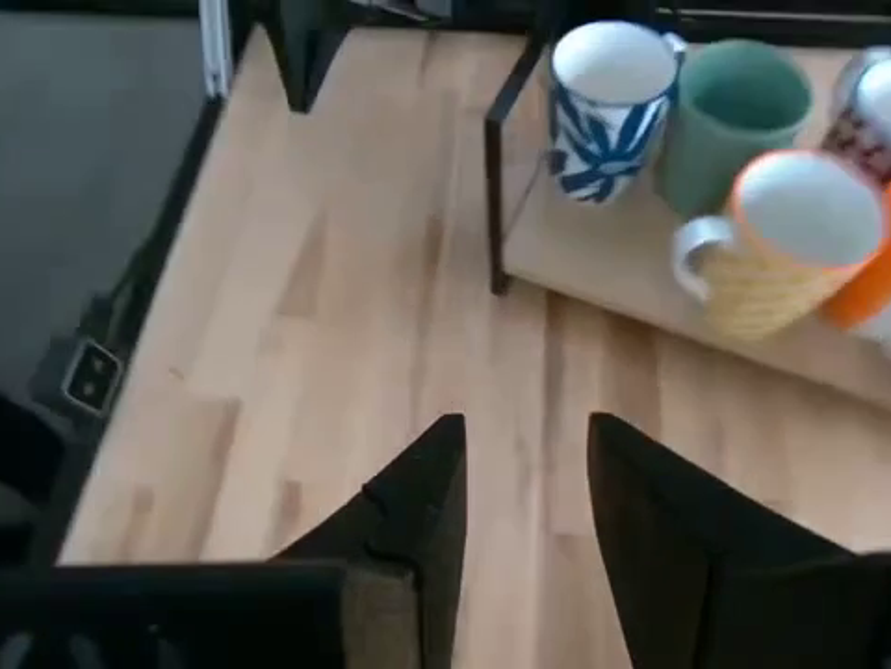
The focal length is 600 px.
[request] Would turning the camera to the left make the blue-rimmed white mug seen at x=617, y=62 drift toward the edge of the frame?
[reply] Yes.
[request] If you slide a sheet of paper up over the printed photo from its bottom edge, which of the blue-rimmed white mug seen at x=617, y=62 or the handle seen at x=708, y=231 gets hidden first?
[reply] The handle.
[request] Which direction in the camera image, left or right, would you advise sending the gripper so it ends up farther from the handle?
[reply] Left.
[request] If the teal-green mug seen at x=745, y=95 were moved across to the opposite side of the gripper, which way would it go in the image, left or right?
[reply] Left.
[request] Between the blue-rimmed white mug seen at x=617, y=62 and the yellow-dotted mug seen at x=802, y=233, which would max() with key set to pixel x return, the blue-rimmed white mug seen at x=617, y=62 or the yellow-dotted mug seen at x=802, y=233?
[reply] The yellow-dotted mug.
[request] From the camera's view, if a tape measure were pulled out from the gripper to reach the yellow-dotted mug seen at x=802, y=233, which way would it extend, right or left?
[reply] Right.
